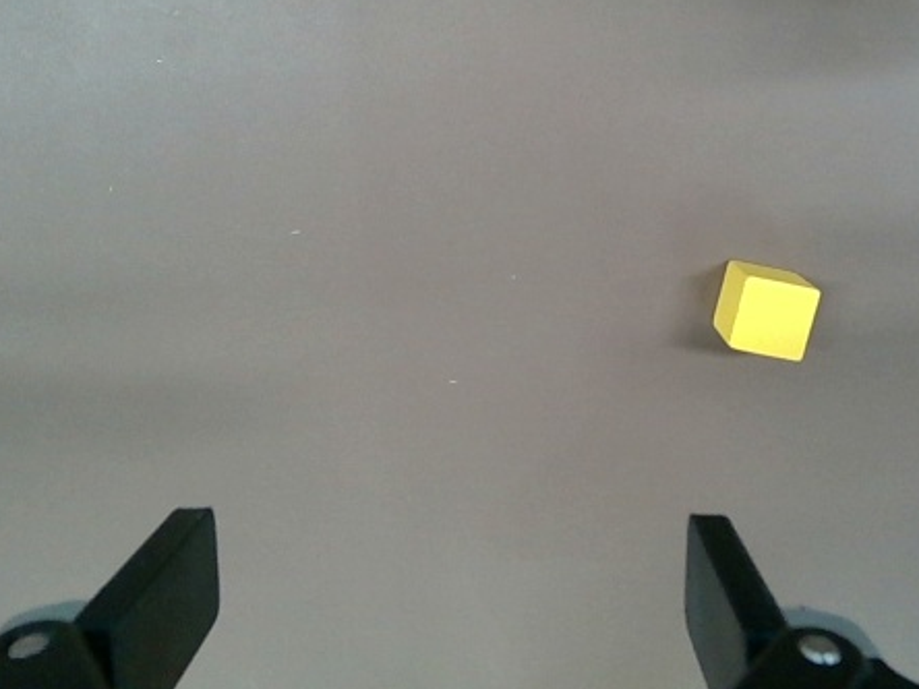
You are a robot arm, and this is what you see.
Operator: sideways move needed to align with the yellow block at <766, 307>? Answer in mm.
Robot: It comes to 176 mm right.
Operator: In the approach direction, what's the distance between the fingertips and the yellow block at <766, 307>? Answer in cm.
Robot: 34.5 cm from the fingertips.
